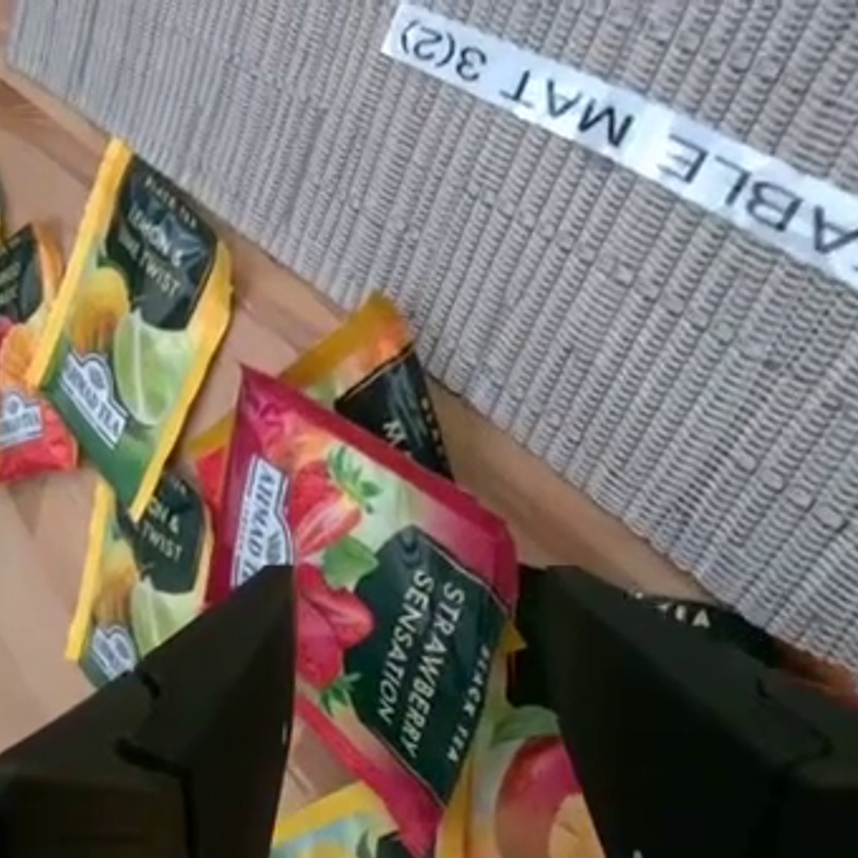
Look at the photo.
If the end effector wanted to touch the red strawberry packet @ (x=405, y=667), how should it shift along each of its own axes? left 2 millimetres; down 29 millimetres; forward 25 millimetres
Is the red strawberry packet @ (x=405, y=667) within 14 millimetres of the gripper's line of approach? no
